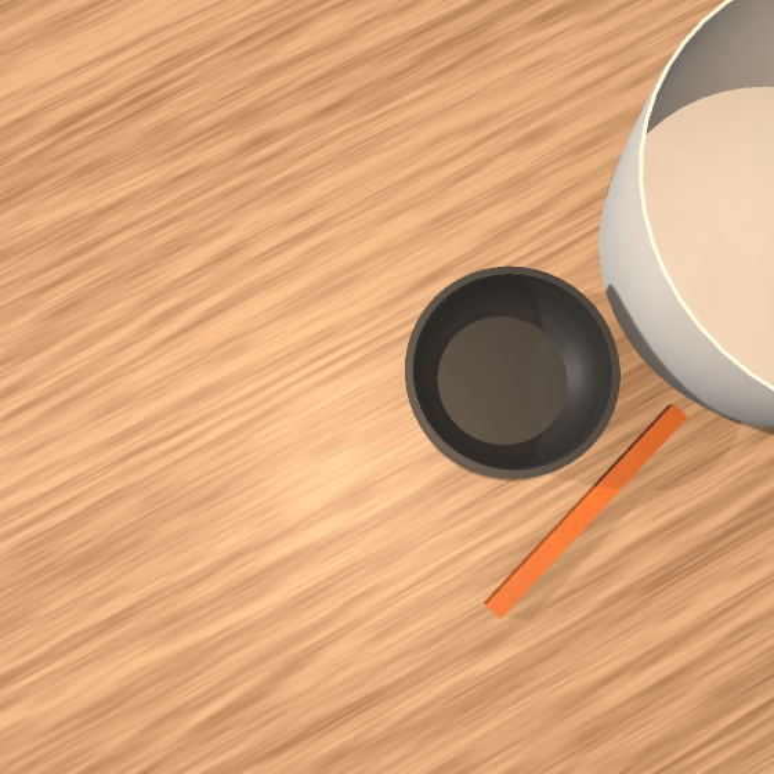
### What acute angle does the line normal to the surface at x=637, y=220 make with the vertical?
89°

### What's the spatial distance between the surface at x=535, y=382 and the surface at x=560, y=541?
6.9 cm

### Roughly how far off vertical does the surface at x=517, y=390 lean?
90°

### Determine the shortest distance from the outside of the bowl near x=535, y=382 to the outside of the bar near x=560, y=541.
2.2 cm

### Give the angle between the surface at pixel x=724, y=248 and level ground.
0°

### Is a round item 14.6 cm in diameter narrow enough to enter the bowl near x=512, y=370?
nope

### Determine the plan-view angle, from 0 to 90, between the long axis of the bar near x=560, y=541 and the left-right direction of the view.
45°

